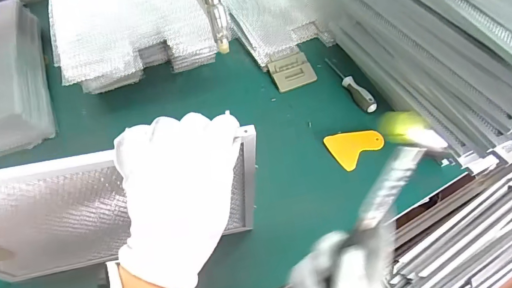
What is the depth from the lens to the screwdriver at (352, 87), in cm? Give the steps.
Edge pixels: (326, 58), (374, 111)
Actual size across the line of sight ≈ 14.2 cm
Apparent size = √((374 − 326)² + (111 − 58)²) = 72 px
Focal length ≈ 330 px
Depth = focal length × actual size / apparent size = 330 × 14.2 / 72 = 65.1 cm
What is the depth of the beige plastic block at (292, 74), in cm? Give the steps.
Edge pixels: (272, 79), (310, 64)
Actual size across the line of sight ≈ 8.3 cm
Apparent size = √((310 − 272)² + (79 − 64)²) = 41 px
Depth = focal length × actual size / apparent size = 330 × 8.3 / 41 = 66.8 cm
